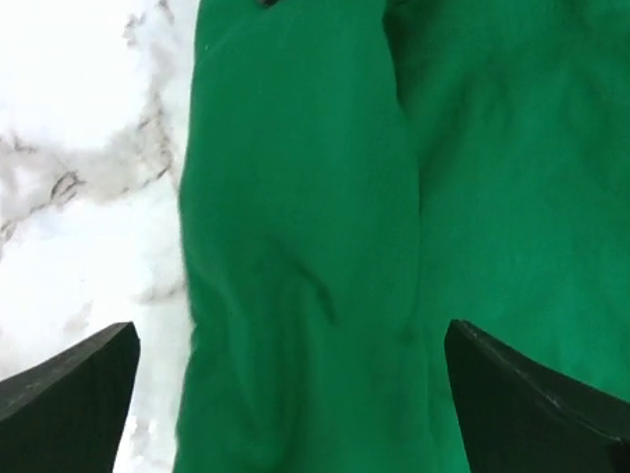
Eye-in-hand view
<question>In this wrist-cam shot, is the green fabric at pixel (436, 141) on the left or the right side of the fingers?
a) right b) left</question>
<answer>a</answer>
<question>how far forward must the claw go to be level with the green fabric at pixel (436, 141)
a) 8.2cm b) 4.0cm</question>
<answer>a</answer>
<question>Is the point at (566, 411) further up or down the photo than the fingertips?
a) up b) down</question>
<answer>b</answer>
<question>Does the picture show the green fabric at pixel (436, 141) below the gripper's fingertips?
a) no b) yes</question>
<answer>a</answer>
